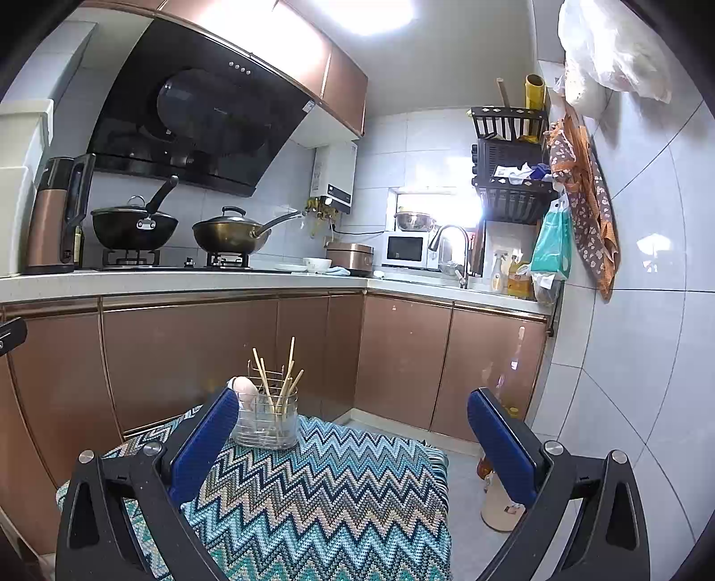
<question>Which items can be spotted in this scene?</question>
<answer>Two lidded pans, a range hood, a faucet, a black wall rack, hanging bags, a patterned cloth and a wire basket holding wooden sticks.</answer>
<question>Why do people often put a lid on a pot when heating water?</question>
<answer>A lid traps heat and steam, so the water boils faster.</answer>
<question>please estimate depth for the bottle at (496, 496)
Use mm. Format: JSON</question>
<answer>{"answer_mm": 720}</answer>
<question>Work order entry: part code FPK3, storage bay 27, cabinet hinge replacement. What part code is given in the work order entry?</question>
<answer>FPK3</answer>
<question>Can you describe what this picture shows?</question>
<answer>A kitchen with shiny brown cabinets and two pans on the stove, seen from behind a pair of gripper jaws with blue pads, with a zigzag-patterned cloth in the foreground.</answer>
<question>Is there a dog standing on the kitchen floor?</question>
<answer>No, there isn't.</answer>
